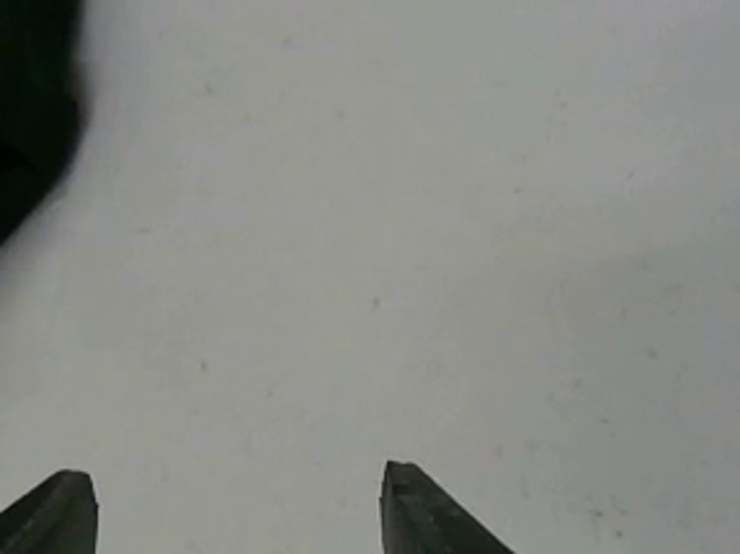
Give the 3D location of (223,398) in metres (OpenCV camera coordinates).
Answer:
(-0.053, 0.043, 0.359)

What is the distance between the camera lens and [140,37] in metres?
0.47

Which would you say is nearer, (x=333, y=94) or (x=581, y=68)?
(x=581, y=68)

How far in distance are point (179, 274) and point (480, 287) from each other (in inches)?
5.65

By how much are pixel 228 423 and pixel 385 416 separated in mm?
69

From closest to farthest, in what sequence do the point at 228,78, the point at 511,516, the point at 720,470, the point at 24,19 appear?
1. the point at 720,470
2. the point at 511,516
3. the point at 228,78
4. the point at 24,19

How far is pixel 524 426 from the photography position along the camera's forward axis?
0.28m

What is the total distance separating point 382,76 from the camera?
1.183 feet

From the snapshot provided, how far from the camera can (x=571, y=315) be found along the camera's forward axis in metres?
0.28

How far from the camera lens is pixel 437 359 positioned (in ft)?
1.00

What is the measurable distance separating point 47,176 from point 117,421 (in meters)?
0.14

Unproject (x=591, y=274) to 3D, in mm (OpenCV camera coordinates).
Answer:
(59, 0, 282)

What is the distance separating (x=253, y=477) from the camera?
33.7 cm

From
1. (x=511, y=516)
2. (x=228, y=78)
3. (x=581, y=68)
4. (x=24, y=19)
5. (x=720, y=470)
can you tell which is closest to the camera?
(x=720, y=470)

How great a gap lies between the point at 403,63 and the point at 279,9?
8.0 cm

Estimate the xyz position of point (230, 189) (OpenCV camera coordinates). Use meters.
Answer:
(-0.054, -0.034, 0.396)

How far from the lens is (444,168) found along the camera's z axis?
328 mm

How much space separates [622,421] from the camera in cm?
26.2

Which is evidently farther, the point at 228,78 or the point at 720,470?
the point at 228,78

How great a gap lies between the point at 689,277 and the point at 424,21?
140mm

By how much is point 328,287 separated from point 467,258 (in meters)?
0.06

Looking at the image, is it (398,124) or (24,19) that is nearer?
(398,124)

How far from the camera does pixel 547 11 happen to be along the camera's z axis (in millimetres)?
322
